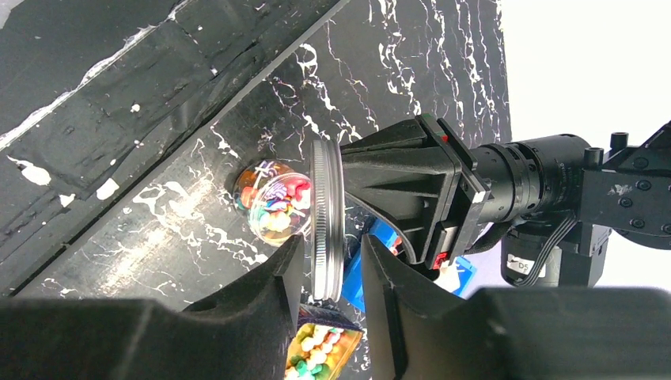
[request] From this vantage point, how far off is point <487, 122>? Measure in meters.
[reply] approximately 0.702 meters
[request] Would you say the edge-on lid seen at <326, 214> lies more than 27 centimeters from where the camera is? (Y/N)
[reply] N
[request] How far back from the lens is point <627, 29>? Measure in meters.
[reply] approximately 0.515 meters
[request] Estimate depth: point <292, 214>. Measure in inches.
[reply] approximately 15.7 inches
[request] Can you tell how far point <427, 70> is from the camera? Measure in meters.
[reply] approximately 0.520 meters
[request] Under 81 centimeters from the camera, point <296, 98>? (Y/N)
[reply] Y
